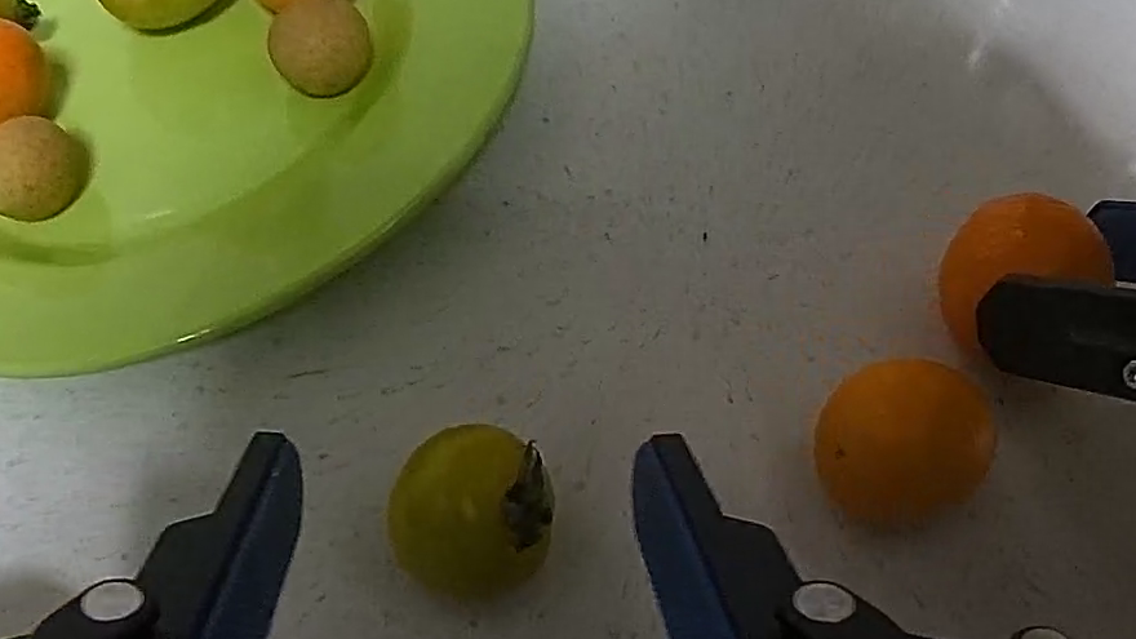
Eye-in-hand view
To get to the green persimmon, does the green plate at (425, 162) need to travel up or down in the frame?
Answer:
down
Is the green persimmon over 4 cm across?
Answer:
nope
